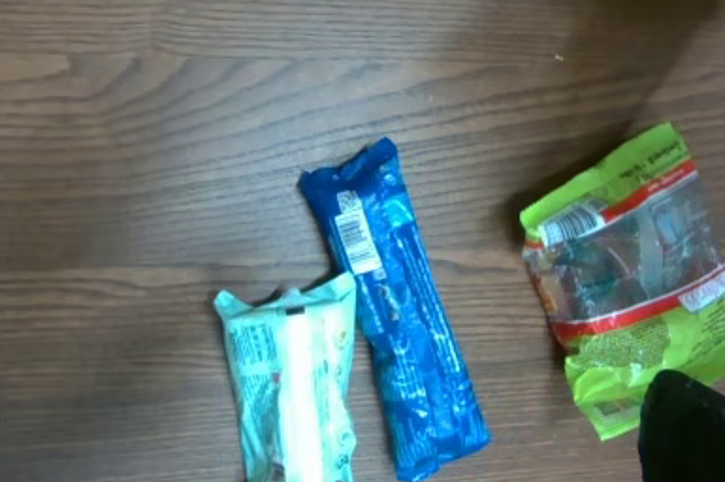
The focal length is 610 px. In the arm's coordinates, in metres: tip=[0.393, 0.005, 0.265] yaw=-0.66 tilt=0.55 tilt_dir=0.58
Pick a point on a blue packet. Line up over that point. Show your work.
Blue packet: pixel (358, 198)
Where the gripper would land: (214, 273)
Offset right in the image ≈ 0.080 m
Offset up in the image ≈ 0.044 m
Image right, in the arm's axes = (cos(yaw), sin(yaw)) = (cos(-0.66), sin(-0.66)) = (0.790, -0.613)
Image up, in the arm's axes = (-sin(yaw), cos(yaw)) = (0.613, 0.790)
Move = offset right · image right + offset up · image up = 0.080 · (0.790, -0.613) + 0.044 · (0.613, 0.790) = (0.090, -0.014) m
New position = tip + move = (0.393, 0.005) + (0.090, -0.014) = (0.483, -0.009) m
Length of the move = √(0.090² + (-0.014)²) = 0.091 m
Already lined up (within 0.02 m)? 0.091 ≥ 0.02, so no
